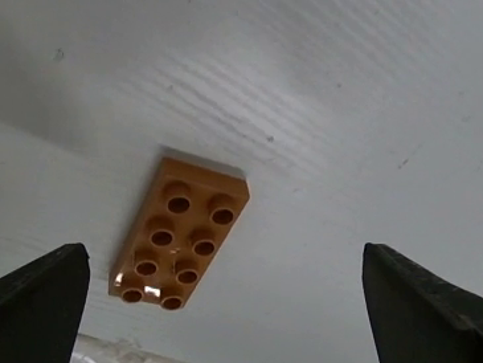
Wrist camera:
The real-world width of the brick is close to 0.032 meters.
